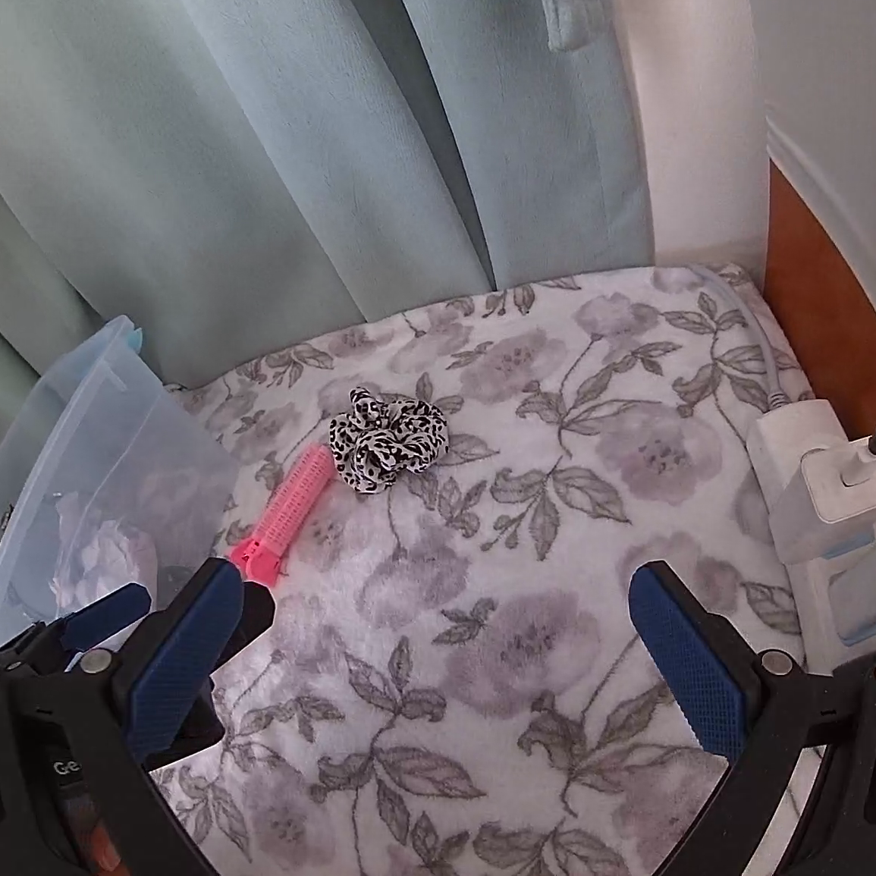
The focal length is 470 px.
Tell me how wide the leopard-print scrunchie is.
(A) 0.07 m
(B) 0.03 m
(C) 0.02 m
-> A
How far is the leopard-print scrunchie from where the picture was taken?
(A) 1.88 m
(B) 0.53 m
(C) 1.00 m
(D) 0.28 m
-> D
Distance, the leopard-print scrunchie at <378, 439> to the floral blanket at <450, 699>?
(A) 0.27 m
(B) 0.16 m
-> B
